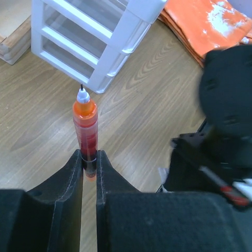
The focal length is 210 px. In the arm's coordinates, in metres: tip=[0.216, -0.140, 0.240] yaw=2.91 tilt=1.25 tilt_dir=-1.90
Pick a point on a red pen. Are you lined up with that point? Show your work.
Red pen: pixel (85, 129)
Spot straight below the gripper: (58, 183)
Error right in the picture ≈ -0.017 m (measured in the arm's xy plane; from this camera angle, the point appears right of the landing spot)
Error up in the picture ≈ -0.003 m
Picture right, in the arm's axes = (cos(yaw), sin(yaw)) = (cos(2.91), sin(2.91)) = (-0.973, 0.230)
Picture up, in the arm's axes = (-sin(yaw), cos(yaw)) = (-0.230, -0.973)
Move = error right · picture right + error up · picture up = -0.017 · (-0.973, 0.230) + (-0.003) · (-0.230, -0.973) = (0.017, -0.001) m
New position = tip + move = (0.216, -0.140) + (0.017, -0.001) = (0.233, -0.141) m
Distance to move = √(0.017² + (-0.001)²) = 0.017 m
Lined up (within 0.02 m)? 0.017 < 0.02, so yes
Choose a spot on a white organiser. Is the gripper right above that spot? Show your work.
White organiser: pixel (98, 44)
Spot straight below the gripper: (58, 183)
Error right in the picture ≈ 0.037 m
Error up in the picture ≈ 0.207 m
Picture right, in the arm's axes = (cos(yaw), sin(yaw)) = (cos(2.91), sin(2.91)) = (-0.973, 0.230)
Picture up, in the arm's axes = (-sin(yaw), cos(yaw)) = (-0.230, -0.973)
Move = error right · picture right + error up · picture up = 0.037 · (-0.973, 0.230) + 0.207 · (-0.230, -0.973) = (-0.084, -0.193) m
New position = tip + move = (0.216, -0.140) + (-0.084, -0.193) = (0.132, -0.333) m
Distance to move = √((-0.084)² + (-0.193)²) = 0.210 m
Lined up (within 0.02 m)? 0.210 ≥ 0.02, so no
